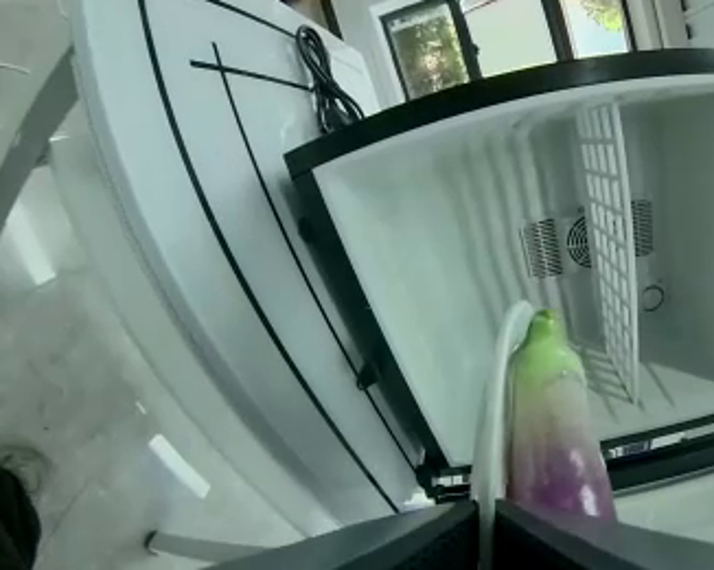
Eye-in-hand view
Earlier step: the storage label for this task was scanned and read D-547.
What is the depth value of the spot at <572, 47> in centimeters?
230.9
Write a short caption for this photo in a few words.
Gripper holding a plate at an open mini fridge
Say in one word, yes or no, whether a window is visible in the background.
Yes
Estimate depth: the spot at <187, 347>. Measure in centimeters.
23.1
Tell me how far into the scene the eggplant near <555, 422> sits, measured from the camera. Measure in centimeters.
10.1
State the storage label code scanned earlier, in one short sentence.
The storage label scanned earlier read D-547.
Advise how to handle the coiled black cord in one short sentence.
Keep the gripper clear of the coiled cord so it doesn't snag.
